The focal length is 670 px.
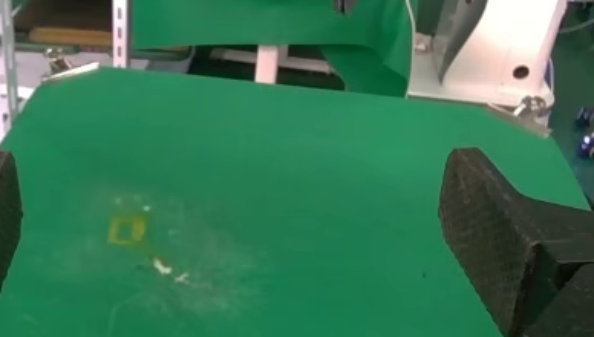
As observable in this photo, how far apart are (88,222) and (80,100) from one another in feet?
0.644

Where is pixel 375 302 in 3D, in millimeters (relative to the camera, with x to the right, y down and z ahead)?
(58, 104, 548)

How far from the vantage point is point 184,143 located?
26.26 inches

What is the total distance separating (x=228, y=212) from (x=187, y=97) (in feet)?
0.631

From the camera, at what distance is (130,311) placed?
49.3 cm

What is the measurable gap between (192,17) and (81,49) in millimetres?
460

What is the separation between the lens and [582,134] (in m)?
2.326

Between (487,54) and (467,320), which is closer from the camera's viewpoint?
(467,320)

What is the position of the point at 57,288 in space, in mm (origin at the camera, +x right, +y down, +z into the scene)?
(-184, 93, 496)

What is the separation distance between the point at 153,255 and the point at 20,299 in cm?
11.1

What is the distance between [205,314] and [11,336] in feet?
0.467

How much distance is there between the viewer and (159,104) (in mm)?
717

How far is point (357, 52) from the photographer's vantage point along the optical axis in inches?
54.38

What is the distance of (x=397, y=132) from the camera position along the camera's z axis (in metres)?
0.751

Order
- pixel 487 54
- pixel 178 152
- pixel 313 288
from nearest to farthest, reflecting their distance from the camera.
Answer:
1. pixel 313 288
2. pixel 178 152
3. pixel 487 54

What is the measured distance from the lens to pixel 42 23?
1.592 m

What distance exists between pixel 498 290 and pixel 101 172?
20.50 inches

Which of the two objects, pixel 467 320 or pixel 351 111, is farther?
pixel 351 111

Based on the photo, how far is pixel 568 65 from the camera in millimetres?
2722

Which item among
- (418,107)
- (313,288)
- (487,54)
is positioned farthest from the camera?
(487,54)

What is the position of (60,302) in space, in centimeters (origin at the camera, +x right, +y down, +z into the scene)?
(-17.8, 10.1, 48.6)

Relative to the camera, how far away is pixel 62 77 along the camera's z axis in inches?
28.49
